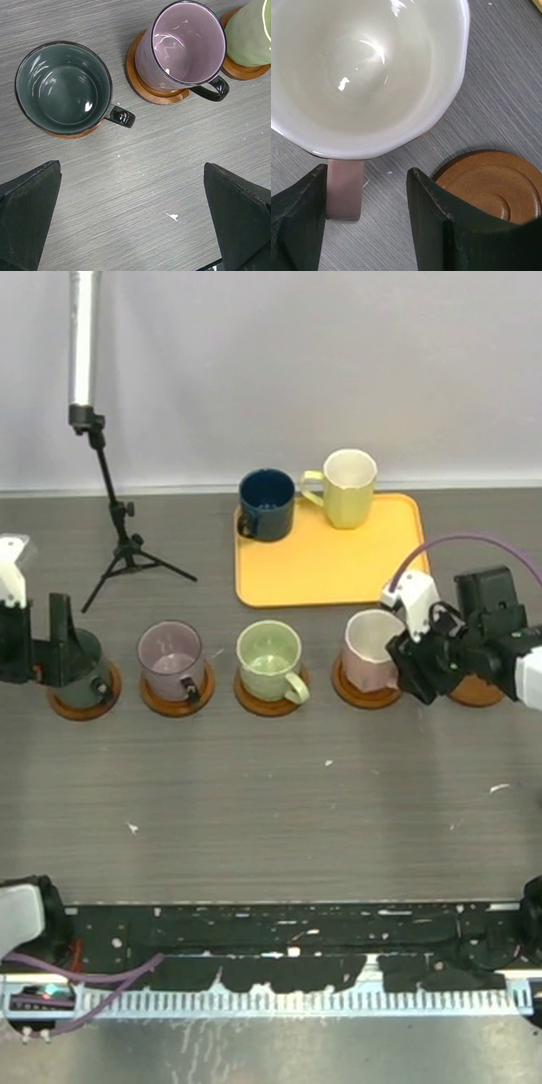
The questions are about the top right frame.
Q: Which is nearest the camera out of the empty coaster at 494,184 and the point at 353,216?
A: point at 353,216
Q: i need the depth for the point at 274,171
Answer in meters. Just the number.
A: 0.206
Q: How far are the point at 392,264 and the empty coaster at 494,184 from each other? Answer in meters. Just the number.
A: 0.110
Q: Range to the point at 512,97? Answer in meters. Just the number.
A: 0.230
Q: What depth does the camera see the point at 481,77 at? Answer in meters. Just the number.
A: 0.223
Q: Camera distance of the point at 392,264? Answer in meters. Just the number.
A: 0.232
